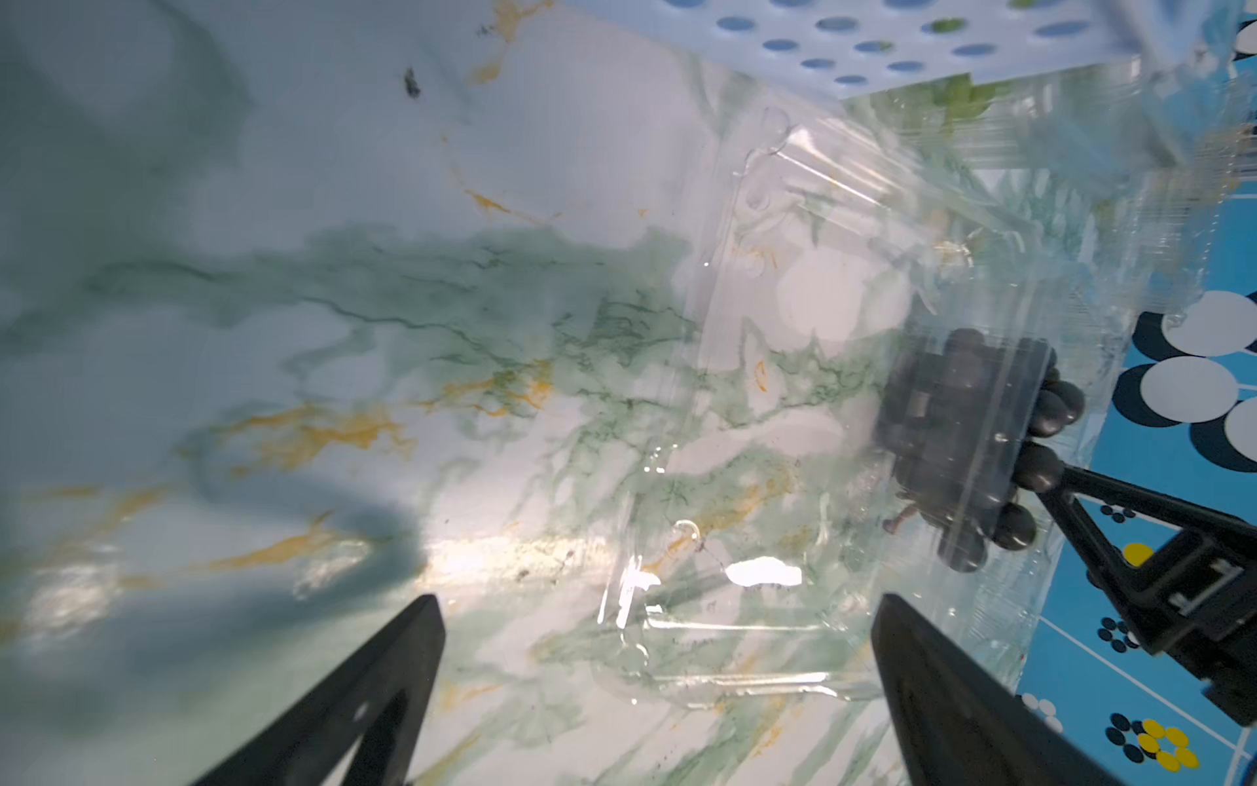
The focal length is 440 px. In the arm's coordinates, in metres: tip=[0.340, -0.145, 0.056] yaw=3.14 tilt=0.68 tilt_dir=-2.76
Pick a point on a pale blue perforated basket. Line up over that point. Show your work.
Pale blue perforated basket: pixel (1067, 37)
Spot straight below the gripper: (563, 526)
Error right in the image ≈ 0.078 m
Error up in the image ≈ 0.110 m
Image right, in the arm's axes = (cos(yaw), sin(yaw)) = (cos(3.14), sin(3.14)) = (-1.000, 0.002)
Image up, in the arm's axes = (-sin(yaw), cos(yaw)) = (-0.002, -1.000)
Move = error right × image right + error up × image up = 0.078 × (-1.000, 0.002) + 0.110 × (-0.002, -1.000) = (-0.078, -0.110) m
Goal = tip + move = (0.340, -0.145) + (-0.078, -0.110) = (0.262, -0.255) m
Distance to move = √((-0.078)² + (-0.110)²) = 0.135 m
Lined up already (within 0.02 m)? 0.135 ≥ 0.02, so no
